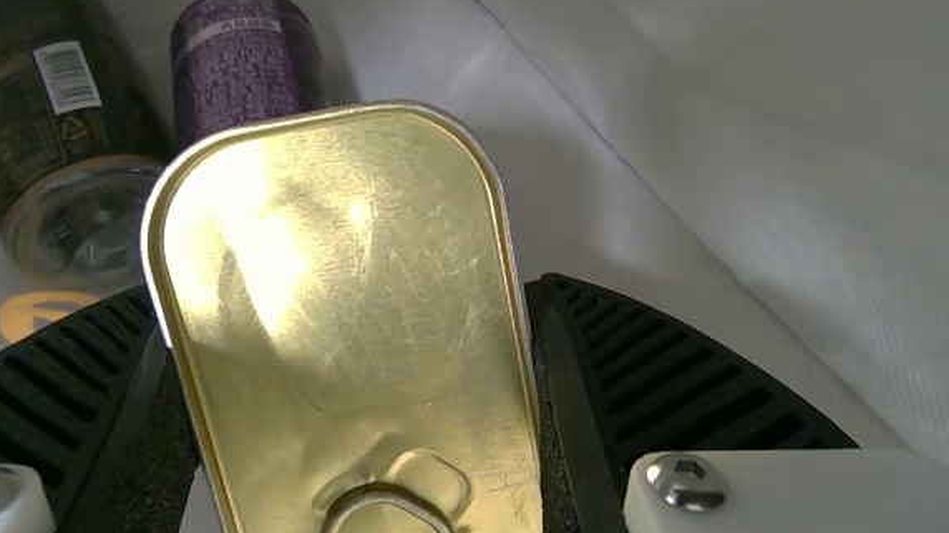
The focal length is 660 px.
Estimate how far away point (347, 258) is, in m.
0.097
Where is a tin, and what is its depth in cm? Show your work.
Location: (352, 278)
Endpoints: (195, 421), (530, 356)
Size in the image = sqrt((530 - 195)**2 + (421 - 356)**2) = 341 px
True size ~ 5.1 cm
Depth = focal length * true size / size in the image = 660 * 5.1 / 341 = 9.9 cm
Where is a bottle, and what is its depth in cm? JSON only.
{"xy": [47, 98], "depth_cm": 21.7}
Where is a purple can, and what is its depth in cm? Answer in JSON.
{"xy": [246, 60], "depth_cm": 21.7}
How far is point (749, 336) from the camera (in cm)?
20.0
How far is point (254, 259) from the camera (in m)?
0.095
